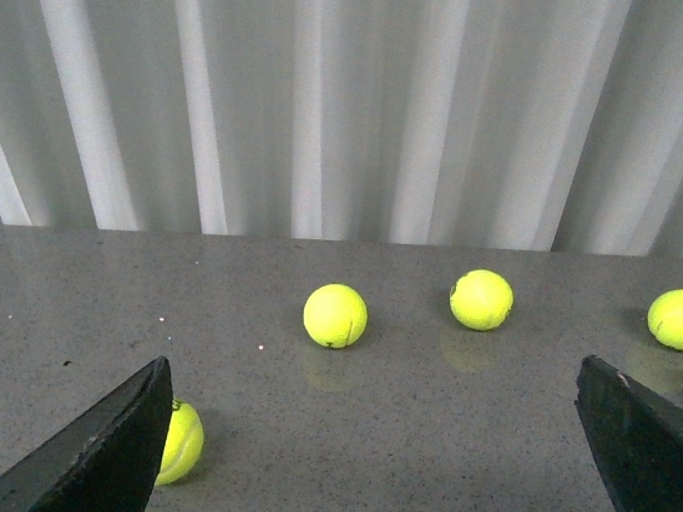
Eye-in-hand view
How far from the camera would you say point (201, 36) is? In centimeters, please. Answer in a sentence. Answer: In this image, the depth of point (201, 36) is roughly 59.3 cm.
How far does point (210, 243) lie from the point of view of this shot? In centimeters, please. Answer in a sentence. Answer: Looking through the camera, point (210, 243) is about 72.0 cm away.
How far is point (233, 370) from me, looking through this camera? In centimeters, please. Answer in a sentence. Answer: Measured from the camera, point (233, 370) is 49.1 cm away.
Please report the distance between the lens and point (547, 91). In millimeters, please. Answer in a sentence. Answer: The z-distance from the camera to point (547, 91) is 644 mm.
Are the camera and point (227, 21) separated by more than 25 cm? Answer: Yes
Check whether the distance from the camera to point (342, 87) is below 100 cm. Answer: Yes
